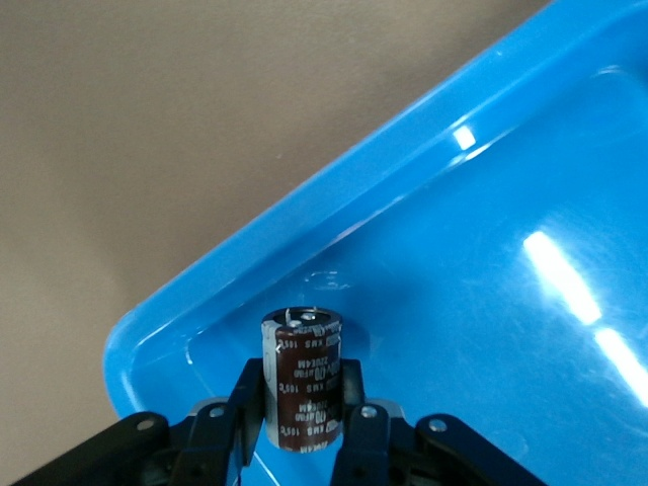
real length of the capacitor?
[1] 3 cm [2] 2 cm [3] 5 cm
3
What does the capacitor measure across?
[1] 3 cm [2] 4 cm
1
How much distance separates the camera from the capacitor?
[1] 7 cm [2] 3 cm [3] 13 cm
3
